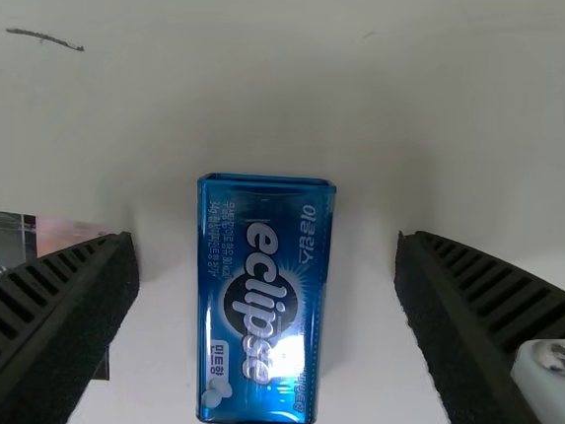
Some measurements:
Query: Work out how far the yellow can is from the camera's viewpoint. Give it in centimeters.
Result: I can't answer that: there isn't a yellow can in the photo.
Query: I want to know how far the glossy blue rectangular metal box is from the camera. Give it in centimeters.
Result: approximately 11.4 centimeters
